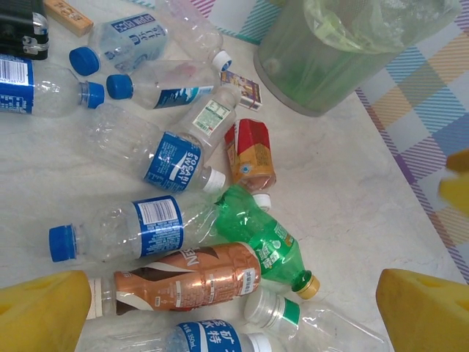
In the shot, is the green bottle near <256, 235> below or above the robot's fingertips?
The green bottle near <256, 235> appears above the robot's fingertips in the shot.
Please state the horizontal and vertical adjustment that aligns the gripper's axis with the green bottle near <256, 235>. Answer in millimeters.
Go 29mm right and 128mm down.
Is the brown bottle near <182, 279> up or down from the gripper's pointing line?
It's down in the gripper's frame.
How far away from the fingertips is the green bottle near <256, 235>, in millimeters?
Close to 233mm.
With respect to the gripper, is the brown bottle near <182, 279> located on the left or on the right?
That's left.
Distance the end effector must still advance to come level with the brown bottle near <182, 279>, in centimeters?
12.2cm forward.
